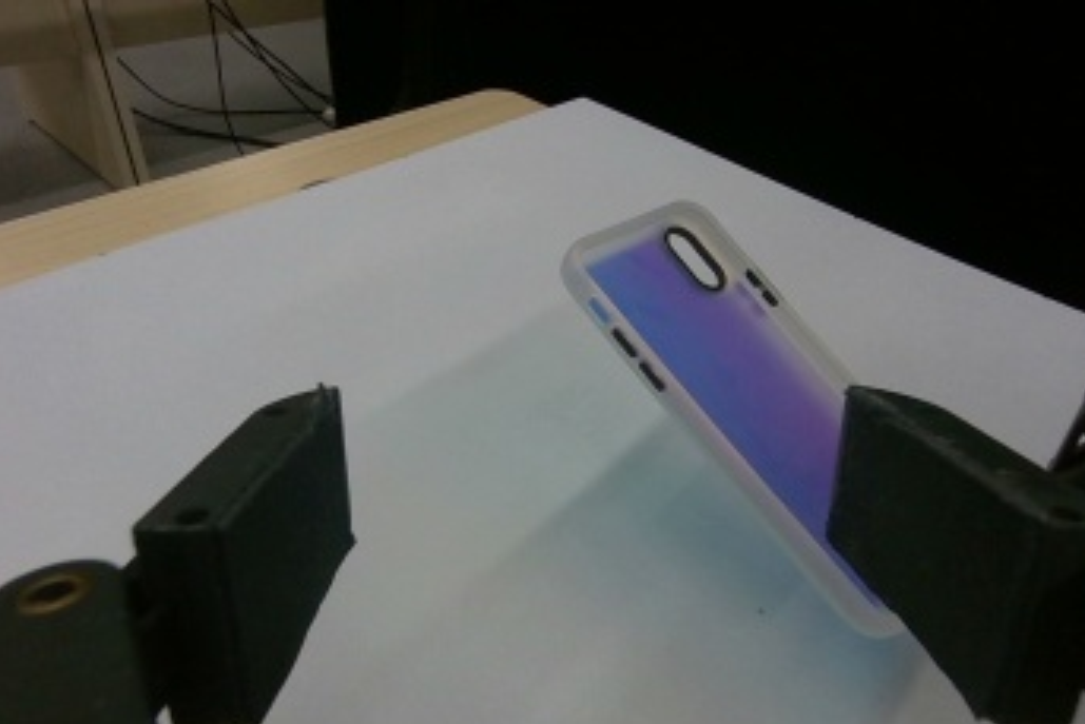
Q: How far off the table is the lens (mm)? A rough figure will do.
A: 220
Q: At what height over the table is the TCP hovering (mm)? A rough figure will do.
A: 140
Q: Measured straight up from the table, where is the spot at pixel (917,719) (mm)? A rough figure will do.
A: 0
